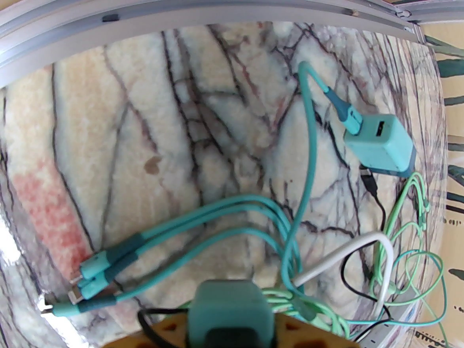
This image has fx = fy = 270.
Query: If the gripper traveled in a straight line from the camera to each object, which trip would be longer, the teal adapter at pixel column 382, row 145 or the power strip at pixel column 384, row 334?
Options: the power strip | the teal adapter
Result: the power strip
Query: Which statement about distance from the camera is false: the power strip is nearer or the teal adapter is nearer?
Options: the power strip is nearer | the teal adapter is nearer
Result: the power strip is nearer
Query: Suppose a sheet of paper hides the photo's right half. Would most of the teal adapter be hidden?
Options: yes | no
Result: yes
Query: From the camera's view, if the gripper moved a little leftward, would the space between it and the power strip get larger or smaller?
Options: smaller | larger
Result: larger
